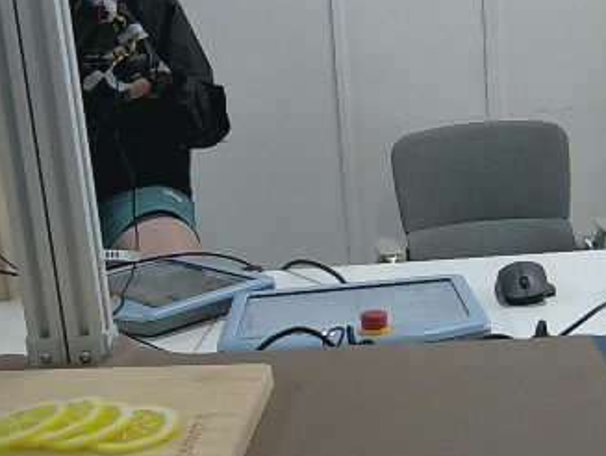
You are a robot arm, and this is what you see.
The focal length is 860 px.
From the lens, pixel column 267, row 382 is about 0.57 m away.
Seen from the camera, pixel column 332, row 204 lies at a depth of 2.61 m.
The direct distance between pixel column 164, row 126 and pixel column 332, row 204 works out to 0.97 m.
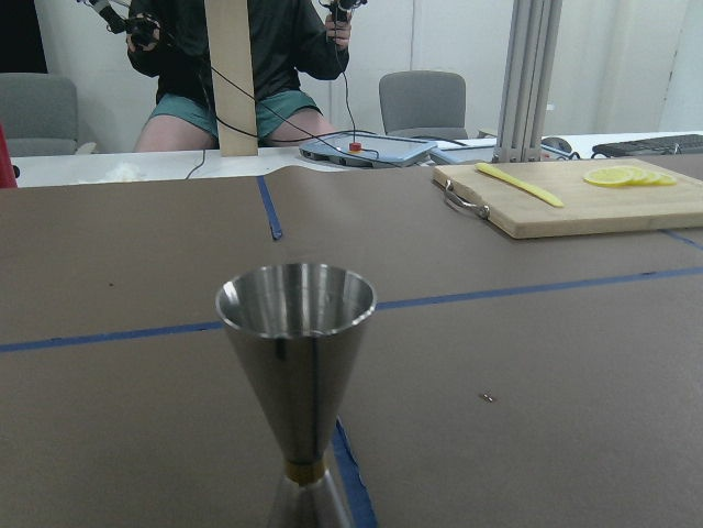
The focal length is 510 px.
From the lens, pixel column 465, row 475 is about 0.23 m away.
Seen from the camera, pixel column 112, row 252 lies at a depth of 0.45 m.
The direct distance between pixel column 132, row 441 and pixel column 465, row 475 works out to 0.16 m.
